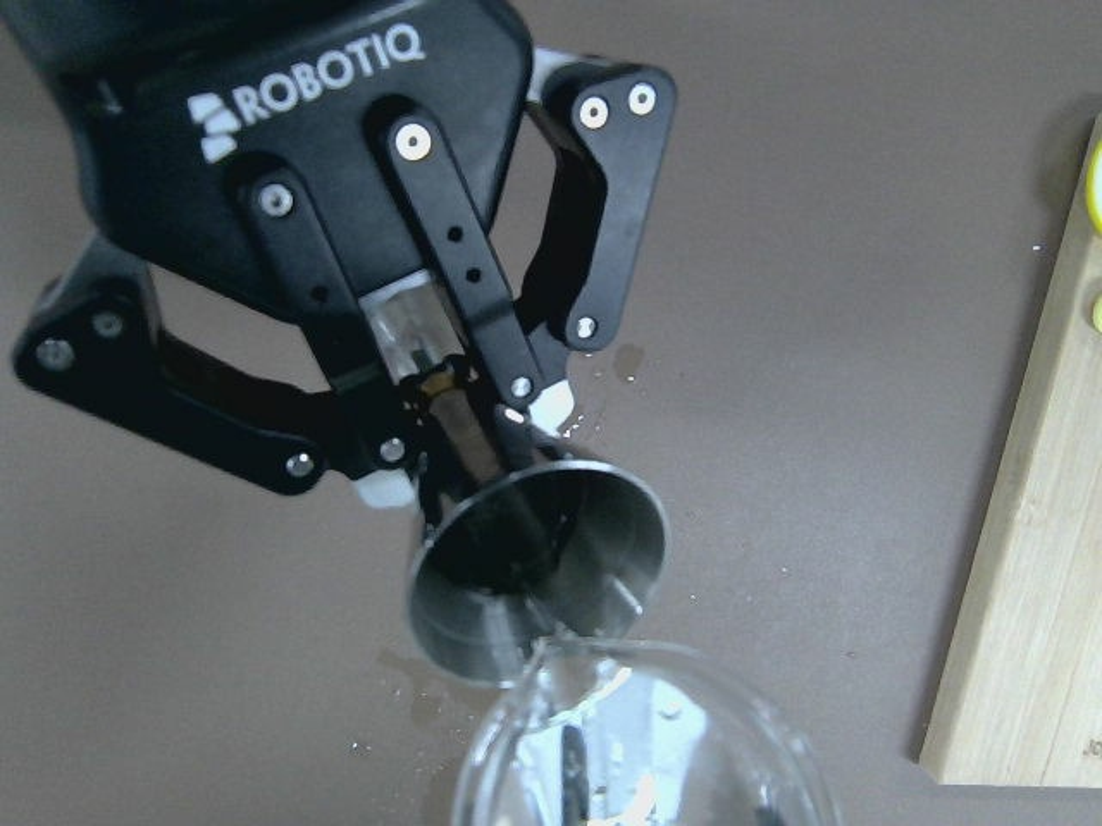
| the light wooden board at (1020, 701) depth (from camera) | 39.4 centimeters |
